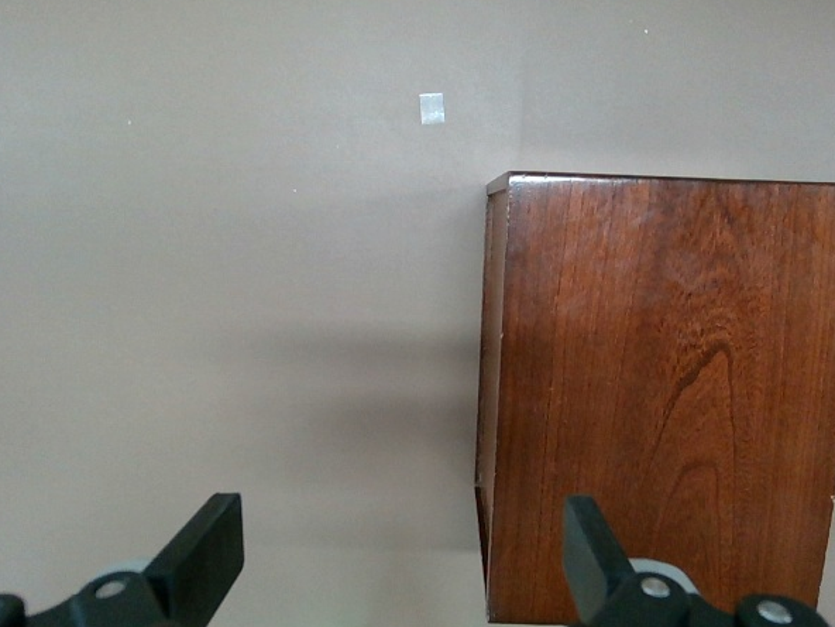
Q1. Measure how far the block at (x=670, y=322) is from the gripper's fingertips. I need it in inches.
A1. 11.1 inches

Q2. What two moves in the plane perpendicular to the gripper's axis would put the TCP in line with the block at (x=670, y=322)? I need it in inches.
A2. right: 6.8 inches, up: 1.1 inches

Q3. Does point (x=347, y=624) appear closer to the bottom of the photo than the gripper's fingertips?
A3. yes

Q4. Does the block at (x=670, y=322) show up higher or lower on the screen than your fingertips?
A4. higher

